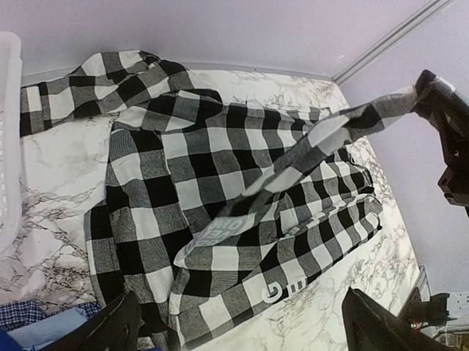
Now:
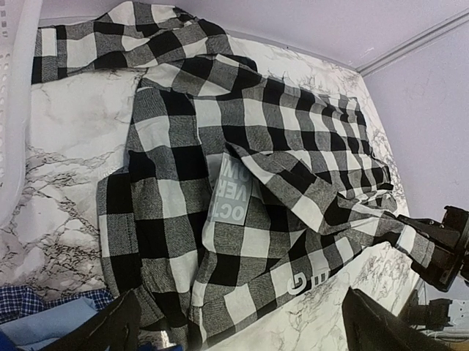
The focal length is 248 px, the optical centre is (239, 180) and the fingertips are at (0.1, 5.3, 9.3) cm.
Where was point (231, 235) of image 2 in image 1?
[201, 254]
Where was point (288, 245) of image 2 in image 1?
[259, 257]
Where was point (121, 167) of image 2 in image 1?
[101, 200]
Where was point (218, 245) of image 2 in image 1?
[188, 263]
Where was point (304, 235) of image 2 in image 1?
[275, 247]
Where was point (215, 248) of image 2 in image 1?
[187, 265]
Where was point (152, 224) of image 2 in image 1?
[129, 245]
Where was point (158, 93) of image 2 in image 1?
[129, 134]
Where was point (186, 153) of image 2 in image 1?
[157, 183]
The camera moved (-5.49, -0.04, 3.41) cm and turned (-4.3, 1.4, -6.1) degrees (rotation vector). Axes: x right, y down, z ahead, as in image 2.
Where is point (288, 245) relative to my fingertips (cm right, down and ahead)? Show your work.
Same point in image 1: (259, 257)
Lens distortion: small
Without the rotation = (259, 257) rotated by (4.3, -1.4, 6.1) degrees = (245, 238)
Shift in x = 245 − 288 = -43 px
Pixels from centre = 245 − 239 = 6 px
Depth = (focal length × move right − pixels from centre × move ahead) / shift = (248 × (-5.49) − 6 × 3.41) / (-43) = (-1361.52 − 20.46) / (-43) = -1381.98 / (-43) = 32.1 cm
Right of the camera ≈ 6.6 cm
Down from the camera ≈ 8.8 cm
From the fingertips = (right, down, depth) − fingertips = (6.6, 8.8, 32.1) − (0.1, 5.3, 9.3) = (6.5, 3.5, 22.8) cm
Is that point where the fingertips would close? no
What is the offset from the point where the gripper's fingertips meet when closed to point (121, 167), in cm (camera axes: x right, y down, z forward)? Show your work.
Same point in image 1: (101, 200)
Lens distortion: too large to triangulate
Depth ≈ 22.2 cm
Right of the camera ≈ -11.5 cm
Down from the camera ≈ -1.2 cm
From the fingertips = (right, down, depth) − fingertips = (-11.5, -1.2, 22.2) − (0.1, 5.3, 9.3) = (-11.6, -6.5, 12.9) cm
Is that point where the fingertips would close? no
